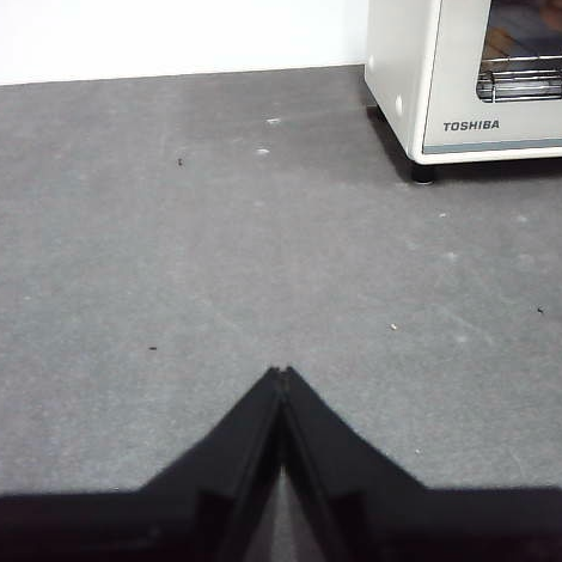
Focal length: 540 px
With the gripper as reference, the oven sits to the right.
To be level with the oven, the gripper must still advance 11.5 inches.
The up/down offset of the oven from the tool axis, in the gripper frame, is 2.7 inches up.
